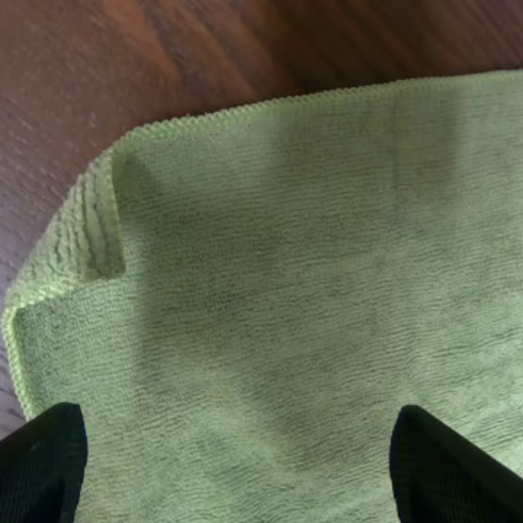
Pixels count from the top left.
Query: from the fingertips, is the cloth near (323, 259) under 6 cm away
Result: no
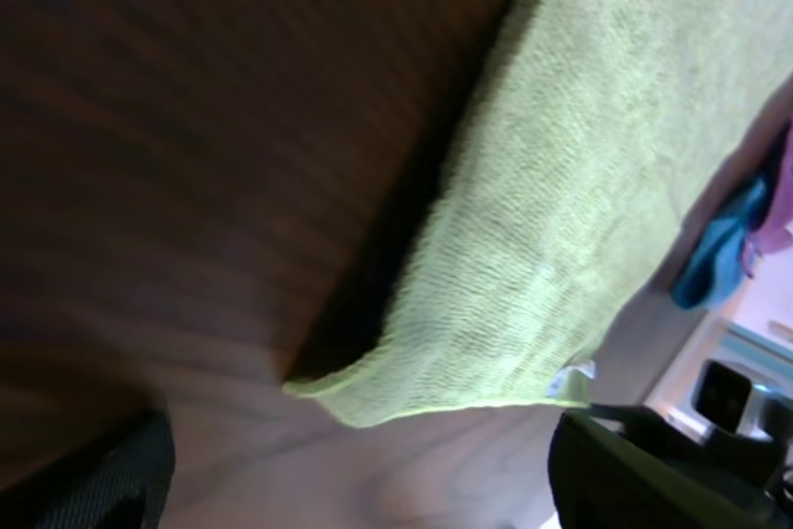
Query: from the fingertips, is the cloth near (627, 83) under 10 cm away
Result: no
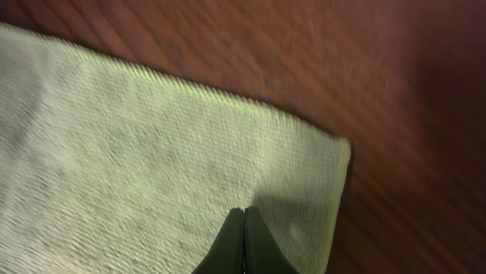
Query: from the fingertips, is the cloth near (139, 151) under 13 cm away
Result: yes
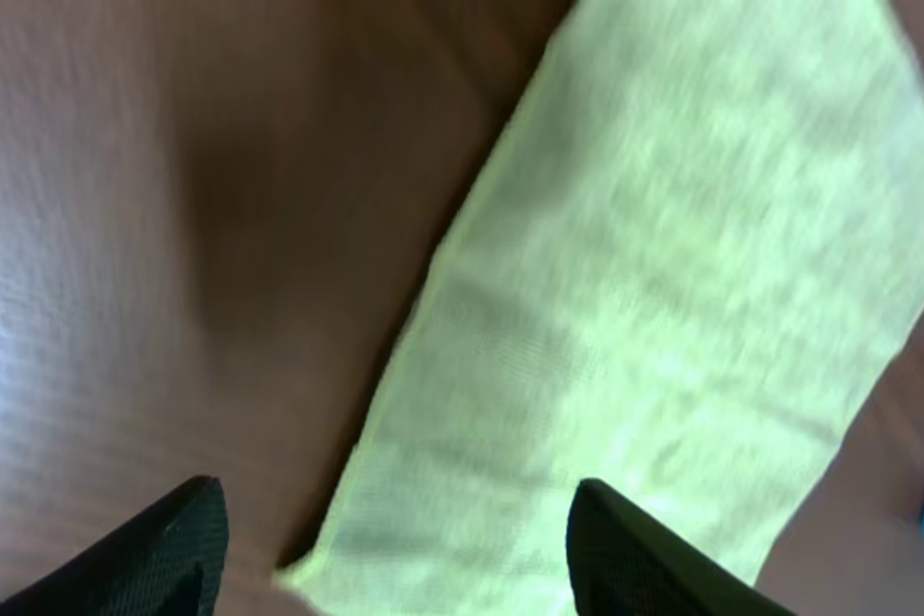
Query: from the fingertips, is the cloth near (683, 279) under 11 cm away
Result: no
